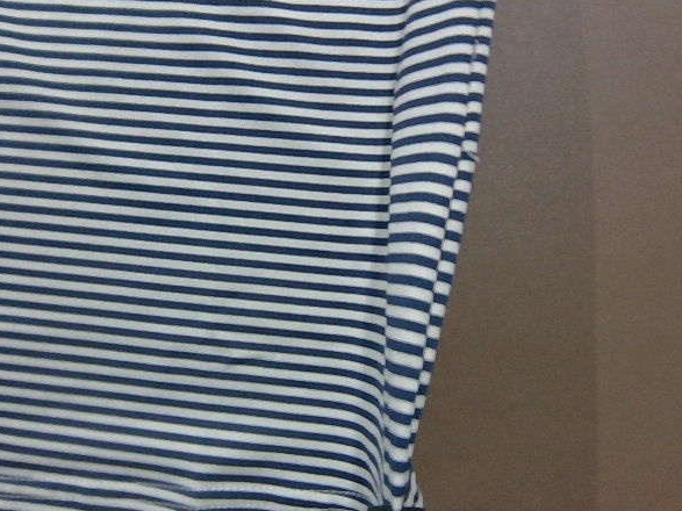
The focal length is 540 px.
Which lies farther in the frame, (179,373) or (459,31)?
(179,373)

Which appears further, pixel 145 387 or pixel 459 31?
pixel 145 387

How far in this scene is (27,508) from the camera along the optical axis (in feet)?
0.654

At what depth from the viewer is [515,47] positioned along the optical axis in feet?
0.667

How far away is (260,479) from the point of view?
198mm

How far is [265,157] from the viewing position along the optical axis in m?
0.209

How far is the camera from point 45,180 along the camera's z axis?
0.213m

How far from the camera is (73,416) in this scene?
0.677 ft

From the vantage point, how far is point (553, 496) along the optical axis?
200 millimetres

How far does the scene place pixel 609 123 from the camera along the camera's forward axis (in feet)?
0.660

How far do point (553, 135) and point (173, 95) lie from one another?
14.8 centimetres

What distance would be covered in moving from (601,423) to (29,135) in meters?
0.247

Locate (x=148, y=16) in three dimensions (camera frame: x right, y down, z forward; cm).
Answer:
(-7.6, -9.5, 21.3)

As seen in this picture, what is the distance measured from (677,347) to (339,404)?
12.8 cm

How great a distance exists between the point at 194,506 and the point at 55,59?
0.181 m

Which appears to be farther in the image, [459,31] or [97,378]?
[97,378]

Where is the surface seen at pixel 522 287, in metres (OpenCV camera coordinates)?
(0.069, 0.012, 0.202)

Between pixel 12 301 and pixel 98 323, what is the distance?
36 mm

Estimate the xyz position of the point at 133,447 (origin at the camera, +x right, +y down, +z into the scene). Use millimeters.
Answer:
(-78, 72, 204)

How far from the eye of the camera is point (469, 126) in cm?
17.7

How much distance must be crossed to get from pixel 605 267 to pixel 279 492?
0.147 metres
